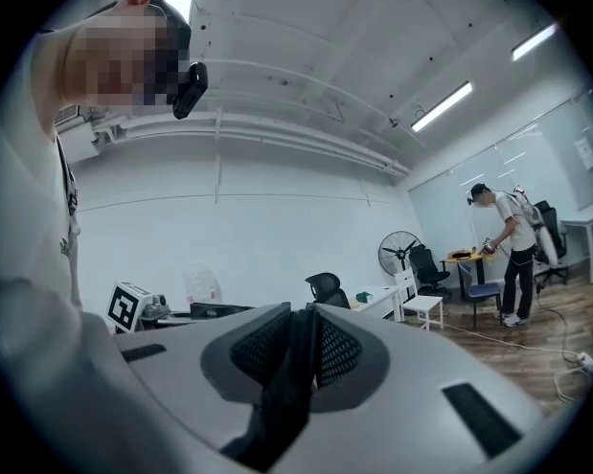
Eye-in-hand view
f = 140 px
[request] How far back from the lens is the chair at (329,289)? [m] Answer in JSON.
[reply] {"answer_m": 1.02}
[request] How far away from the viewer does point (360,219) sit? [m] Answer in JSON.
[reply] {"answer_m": 2.39}
